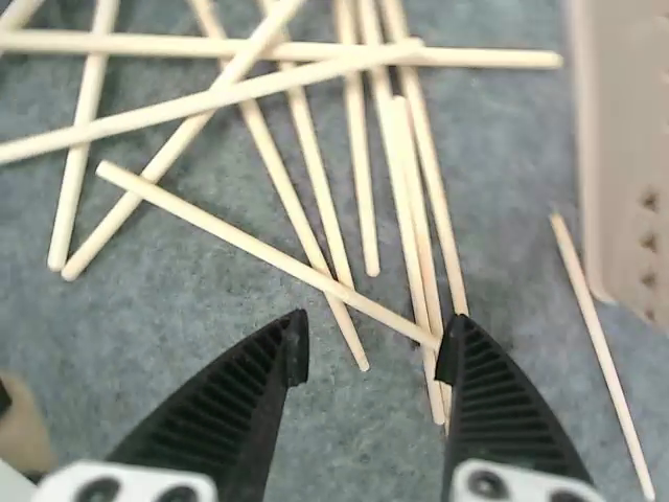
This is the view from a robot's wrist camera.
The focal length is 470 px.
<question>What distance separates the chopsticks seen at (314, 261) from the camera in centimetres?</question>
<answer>Depth: 19.5 centimetres.</answer>
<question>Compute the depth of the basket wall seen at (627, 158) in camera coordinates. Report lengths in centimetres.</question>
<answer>17.8 centimetres from the camera.</answer>
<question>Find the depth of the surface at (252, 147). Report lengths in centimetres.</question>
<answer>Approximately 17.9 centimetres.</answer>
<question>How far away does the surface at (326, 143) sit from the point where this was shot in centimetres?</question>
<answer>Estimated at 18.3 centimetres.</answer>
